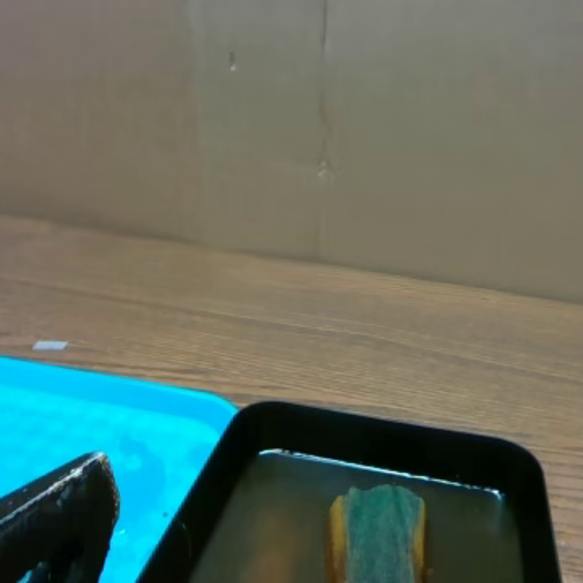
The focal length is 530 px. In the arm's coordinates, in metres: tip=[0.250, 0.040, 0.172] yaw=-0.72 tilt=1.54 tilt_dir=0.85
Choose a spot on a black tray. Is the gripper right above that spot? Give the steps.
Black tray: at (472, 472)
Where the gripper would land: below the image
Gap right in the image ≈ 0.081 m
Gap up in the image ≈ 0.176 m
Image right, in the arm's axes = (cos(yaw), sin(yaw)) = (cos(-0.72), sin(-0.72)) = (0.752, -0.659)
Image up, in the arm's axes = (-sin(yaw), cos(yaw)) = (0.659, 0.752)
Move = gap right × image right + gap up × image up = 0.081 × (0.752, -0.659) + 0.176 × (0.659, 0.752) = (0.177, 0.079) m
Target = tip + move = (0.250, 0.040) + (0.177, 0.079) = (0.427, 0.119) m
Length of the move = √(0.177² + 0.079²) = 0.194 m
Lined up (within 0.02 m)? 0.194 ≥ 0.02, so no
